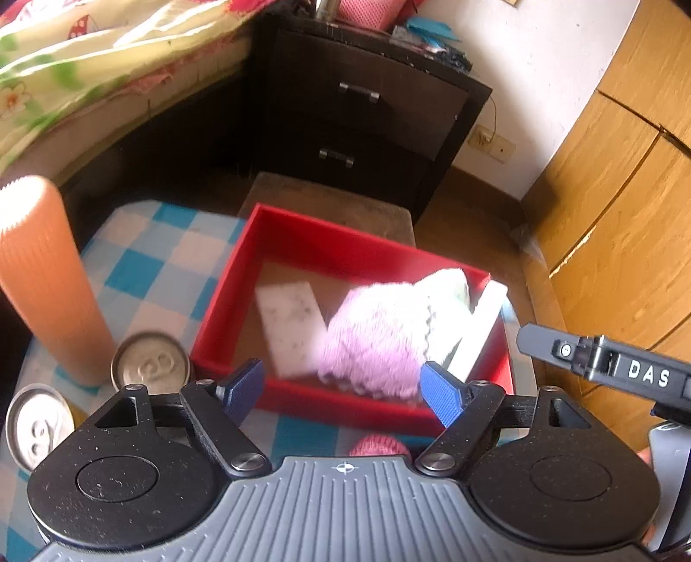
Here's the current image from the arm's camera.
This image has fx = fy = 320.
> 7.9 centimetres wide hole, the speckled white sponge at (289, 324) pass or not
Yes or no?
Yes
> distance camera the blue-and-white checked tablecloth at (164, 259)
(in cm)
31 centimetres
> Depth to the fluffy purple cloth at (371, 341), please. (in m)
0.28 metres
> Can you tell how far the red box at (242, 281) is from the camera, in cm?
29 centimetres
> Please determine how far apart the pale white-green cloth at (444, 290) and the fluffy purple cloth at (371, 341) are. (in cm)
9 centimetres
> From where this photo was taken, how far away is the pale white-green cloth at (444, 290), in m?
0.31 metres
